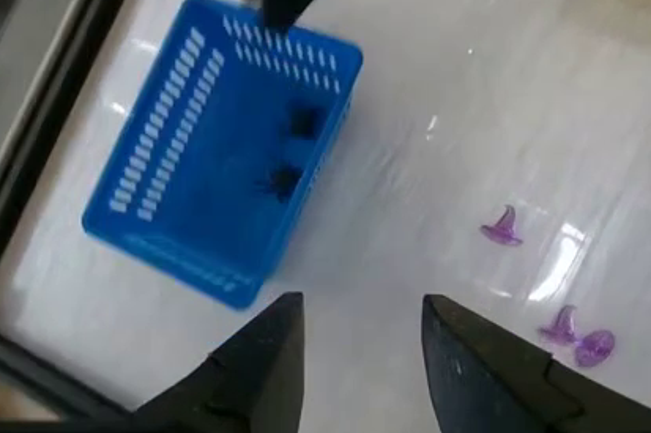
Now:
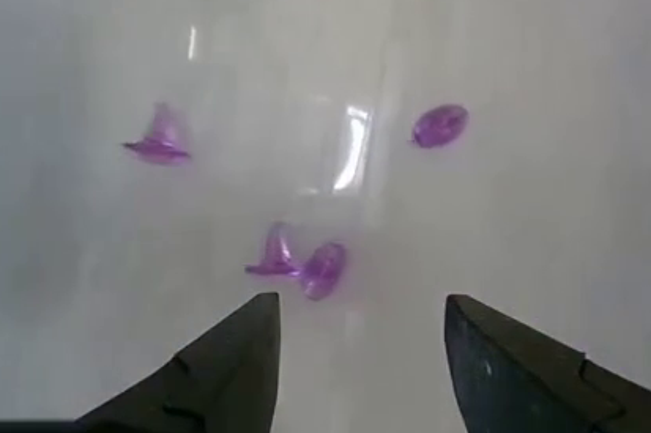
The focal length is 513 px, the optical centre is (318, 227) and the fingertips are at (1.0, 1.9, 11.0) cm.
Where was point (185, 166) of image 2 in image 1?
[514, 249]
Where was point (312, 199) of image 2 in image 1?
[598, 297]
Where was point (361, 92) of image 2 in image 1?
out of view
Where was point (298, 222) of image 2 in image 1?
[583, 310]
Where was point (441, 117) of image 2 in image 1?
out of view
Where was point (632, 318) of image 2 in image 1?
out of view
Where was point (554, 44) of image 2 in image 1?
out of view
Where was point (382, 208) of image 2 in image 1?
out of view
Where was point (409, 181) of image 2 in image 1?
out of view
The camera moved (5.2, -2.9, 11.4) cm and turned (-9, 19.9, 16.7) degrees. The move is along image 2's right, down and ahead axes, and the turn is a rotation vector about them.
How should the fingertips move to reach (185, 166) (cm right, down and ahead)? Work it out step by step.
In image 1: (514, 249)
Lens distortion: small
Without the rotation = (514, 249) rotated by (9, -19.9, -16.7) degrees = (317, 140)
Parallax in x = 317 − 185 = 132 px
Pixels from centre = 317 − 318 = -1 px
Depth = (focal length × move right − pixels from centre × move ahead) ÷ parallax = (513 × 5.2 − (-1) × 11.4) ÷ 132 = (2667.6 − (-11.4)) ÷ 132 = 2679 ÷ 132 = 20.3 cm
Right of the camera = (x − centre x) × depth ÷ focal length = (185 − 318) × 20.3 ÷ 513 = -5.3 cm
Down from the camera = (y − centre y) × depth ÷ focal length = (166 − 227) × 20.3 ÷ 513 = -2.4 cm
From the fingertips = (right, down, depth) − fingertips = (-5.3, -2.4, 20.3) − (1.0, 1.9, 11.0) = (-6.3, -4.3, 9.3) cm
Between the fingers? no
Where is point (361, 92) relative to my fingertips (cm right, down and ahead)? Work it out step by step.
In image 1: out of view, so can't triangulate
Depth ≈ 20.6 cm
Right of the camera = (x − centre x) × depth ÷ focal length = (361 − 318) × 20.6 ÷ 513 = 1.7 cm
Down from the camera = (y − centre y) × depth ÷ focal length = (92 − 227) × 20.6 ÷ 513 = -5.4 cm
From the fingertips = (right, down, depth) − fingertips = (1.7, -5.4, 20.6) − (1.0, 1.9, 11.0) = (0.7, -7.3, 9.6) cm
Between the fingers? no
